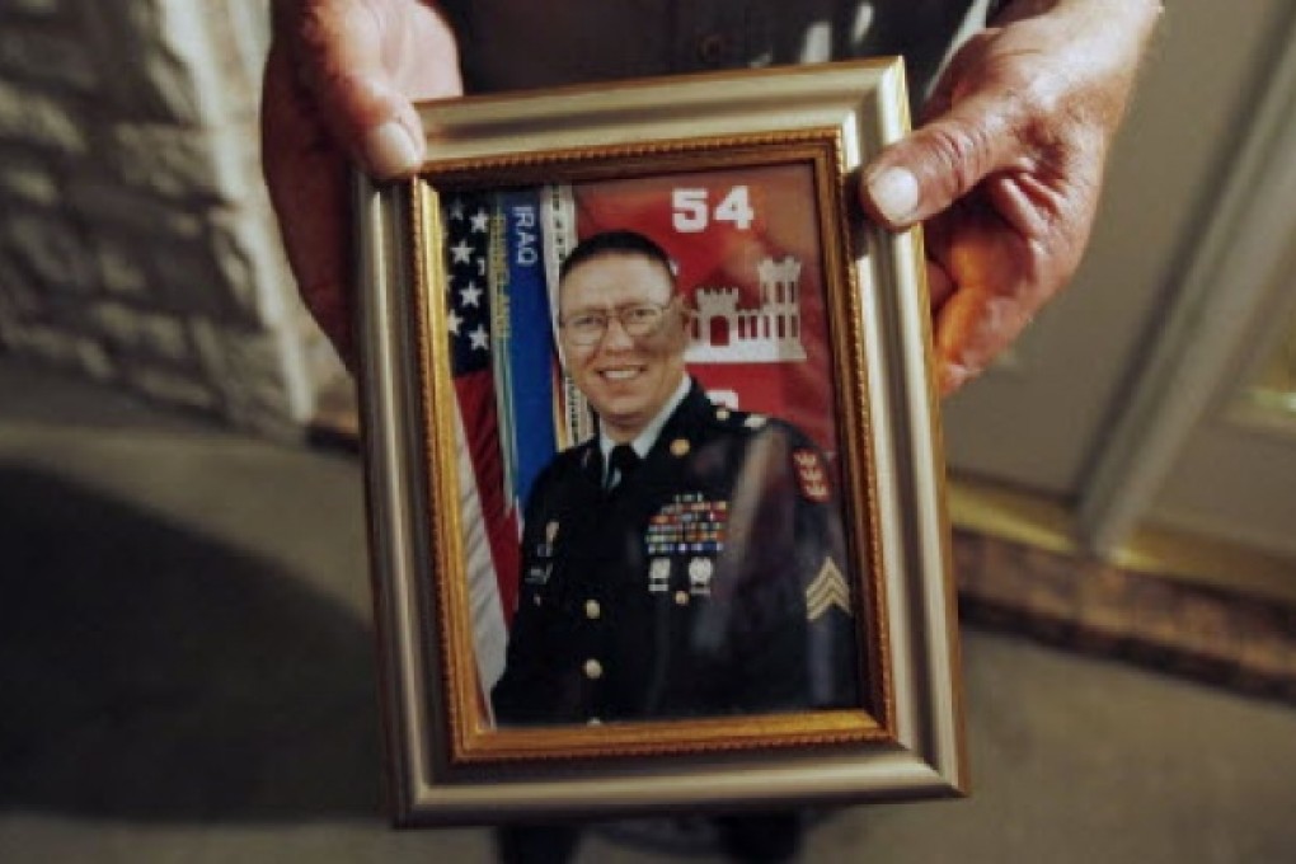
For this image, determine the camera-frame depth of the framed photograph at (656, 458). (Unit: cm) Depth: 51.2 centimeters.
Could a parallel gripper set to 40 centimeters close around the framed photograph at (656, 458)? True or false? True
